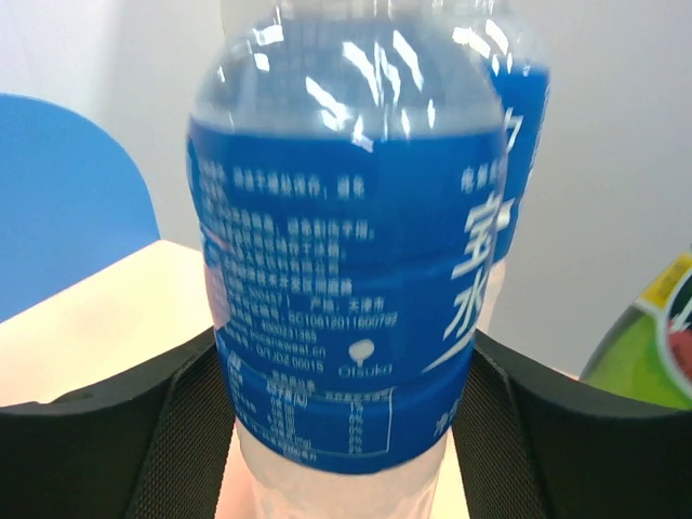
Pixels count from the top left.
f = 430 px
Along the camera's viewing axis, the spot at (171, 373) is 3.5 in out.
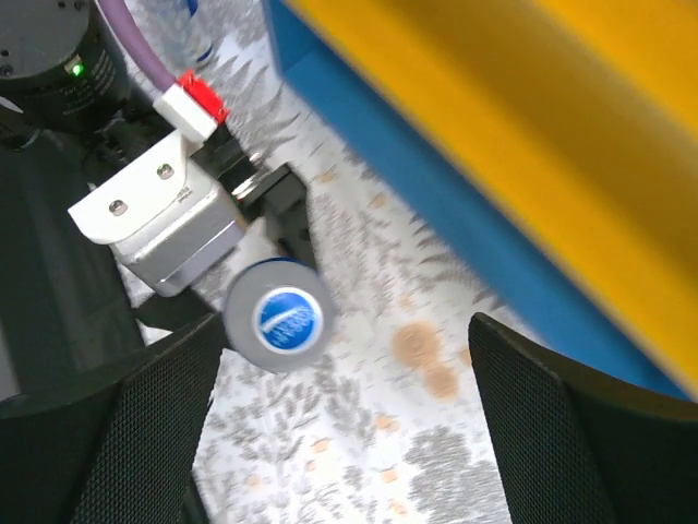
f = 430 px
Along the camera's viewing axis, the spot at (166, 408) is 4.0 in out.
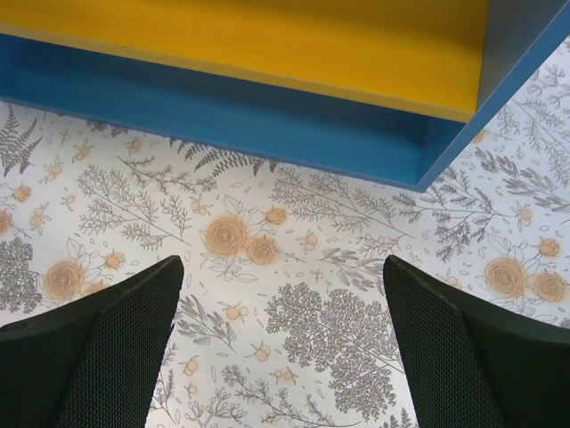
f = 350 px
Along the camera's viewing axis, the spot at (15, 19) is 10.7 in out.
